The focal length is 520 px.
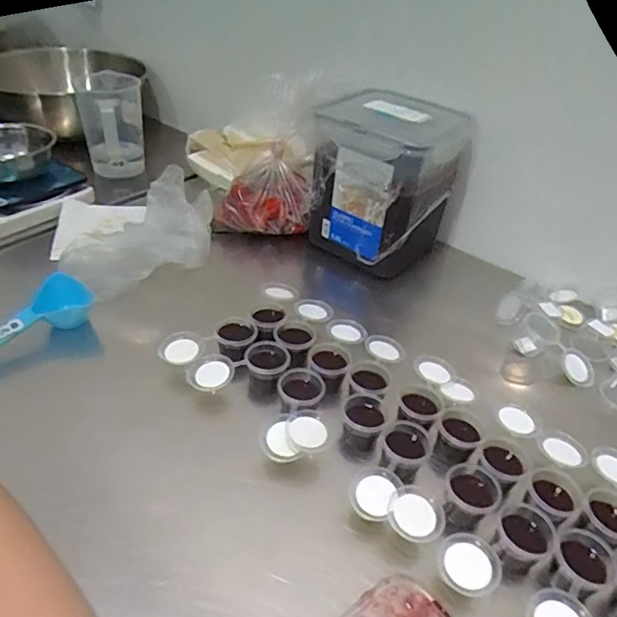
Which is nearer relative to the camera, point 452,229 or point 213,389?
point 213,389

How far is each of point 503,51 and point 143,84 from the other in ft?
1.50

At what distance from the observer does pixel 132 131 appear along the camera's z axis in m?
0.82

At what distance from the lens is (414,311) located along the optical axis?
621mm

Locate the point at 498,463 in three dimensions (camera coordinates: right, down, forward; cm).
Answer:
(14.8, 12.0, 40.2)

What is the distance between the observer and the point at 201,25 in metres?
0.65

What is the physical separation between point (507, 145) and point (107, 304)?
1.596ft

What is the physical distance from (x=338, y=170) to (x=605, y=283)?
1.363 ft

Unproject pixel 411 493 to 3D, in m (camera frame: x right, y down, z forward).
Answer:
(0.074, 0.132, 0.369)

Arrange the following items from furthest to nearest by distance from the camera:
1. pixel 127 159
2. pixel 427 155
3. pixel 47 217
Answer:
pixel 127 159 → pixel 47 217 → pixel 427 155

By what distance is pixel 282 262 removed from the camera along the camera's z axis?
2.190 ft

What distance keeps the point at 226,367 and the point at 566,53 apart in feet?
1.68

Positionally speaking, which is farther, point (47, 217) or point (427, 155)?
point (47, 217)

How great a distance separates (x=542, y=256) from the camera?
2.292 ft

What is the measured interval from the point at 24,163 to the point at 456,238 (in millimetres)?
540

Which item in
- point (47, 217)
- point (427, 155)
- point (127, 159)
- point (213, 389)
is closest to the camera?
point (213, 389)

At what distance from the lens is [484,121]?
0.60 m

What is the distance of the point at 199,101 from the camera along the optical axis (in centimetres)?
88.7

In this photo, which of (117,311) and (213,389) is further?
(117,311)

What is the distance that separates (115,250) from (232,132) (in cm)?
33.4

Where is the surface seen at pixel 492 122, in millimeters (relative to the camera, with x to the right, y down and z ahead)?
(213, -215, 599)

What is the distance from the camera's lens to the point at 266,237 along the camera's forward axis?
65.4 cm

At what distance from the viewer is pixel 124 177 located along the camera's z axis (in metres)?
0.81
